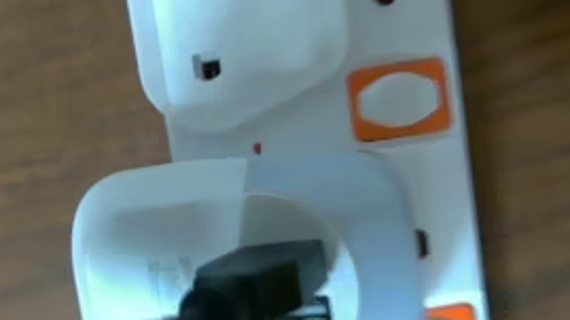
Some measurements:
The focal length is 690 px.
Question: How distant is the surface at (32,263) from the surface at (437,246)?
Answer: ~118 mm

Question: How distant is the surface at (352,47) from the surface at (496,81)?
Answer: ~45 mm

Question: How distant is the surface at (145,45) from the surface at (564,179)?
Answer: ~105 mm

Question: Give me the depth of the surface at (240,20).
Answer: ~151 mm

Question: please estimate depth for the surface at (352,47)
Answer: ~149 mm

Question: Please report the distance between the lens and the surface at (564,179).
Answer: ~173 mm

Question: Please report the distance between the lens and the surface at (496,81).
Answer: ~173 mm

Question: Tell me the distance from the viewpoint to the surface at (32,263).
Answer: ~198 mm

